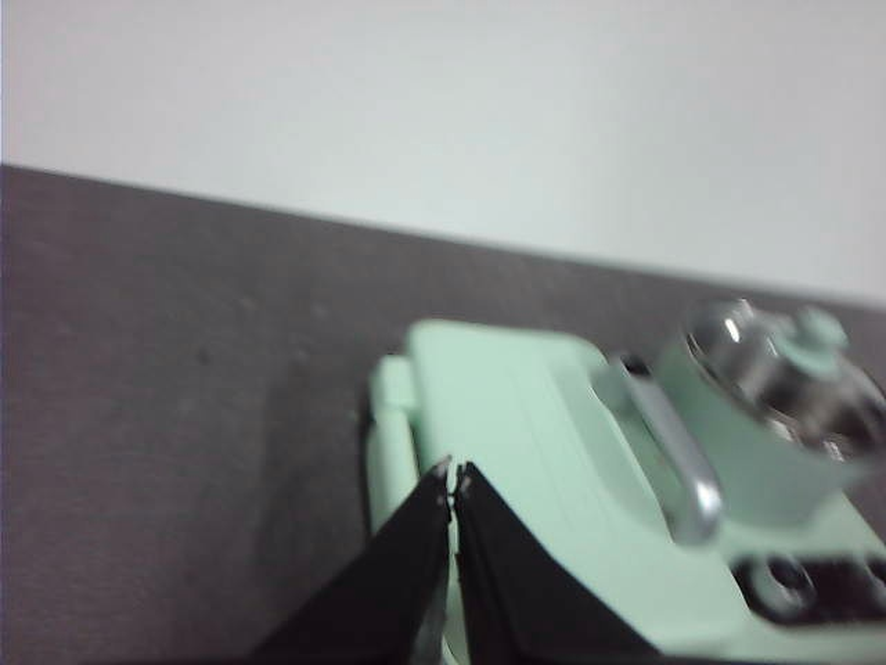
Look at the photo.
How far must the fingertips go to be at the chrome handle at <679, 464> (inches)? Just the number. 10.9
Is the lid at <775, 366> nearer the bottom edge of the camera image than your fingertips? no
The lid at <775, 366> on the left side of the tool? no
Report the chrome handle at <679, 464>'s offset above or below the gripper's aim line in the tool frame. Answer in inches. 5.0 down
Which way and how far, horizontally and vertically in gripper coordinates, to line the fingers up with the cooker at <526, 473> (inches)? 1.7 to the right, then 5.4 down
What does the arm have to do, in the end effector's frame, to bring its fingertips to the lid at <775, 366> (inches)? 8.8 to the right, then 4.2 down, then 11.8 forward
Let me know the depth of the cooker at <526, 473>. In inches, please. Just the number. 14.7
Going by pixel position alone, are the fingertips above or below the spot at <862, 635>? above
